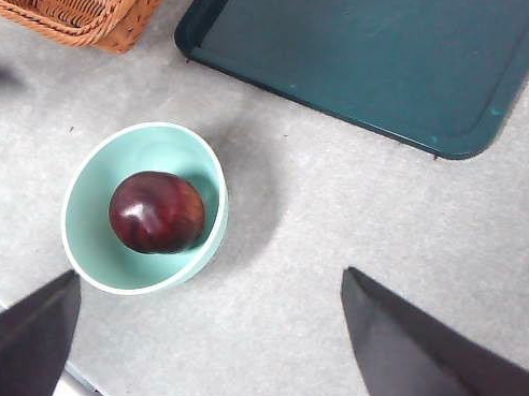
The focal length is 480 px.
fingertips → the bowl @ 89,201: 0.241 metres
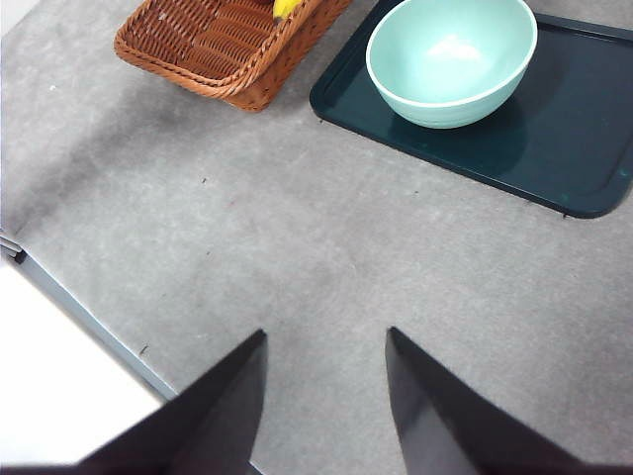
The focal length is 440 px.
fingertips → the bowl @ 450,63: 0.324 metres
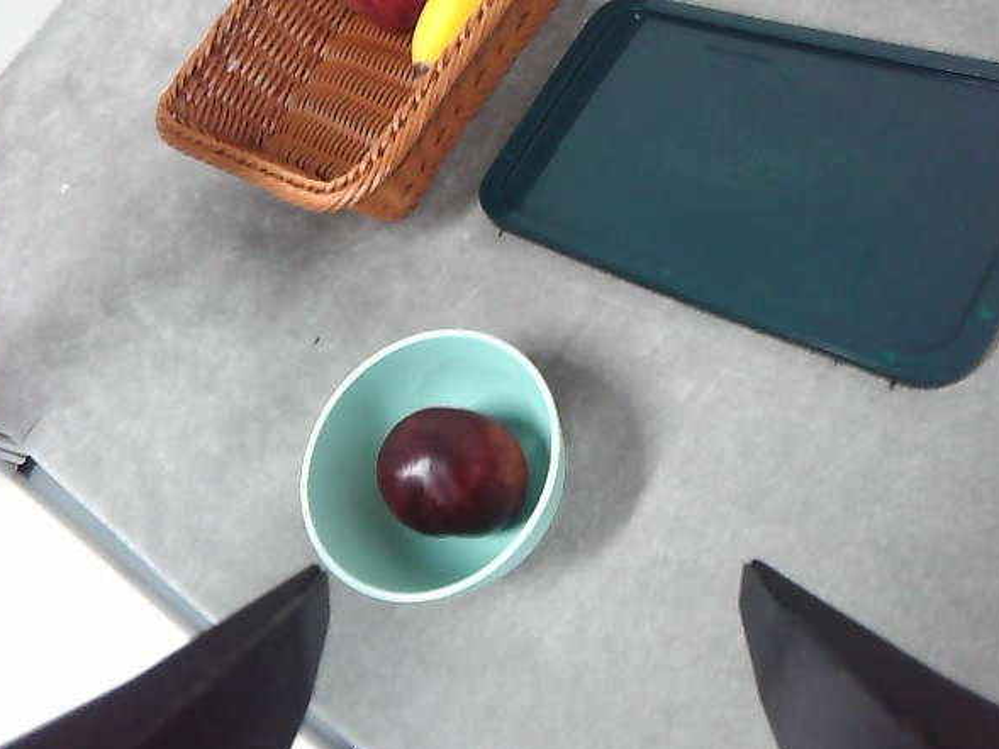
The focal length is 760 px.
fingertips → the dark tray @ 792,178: 0.308 metres
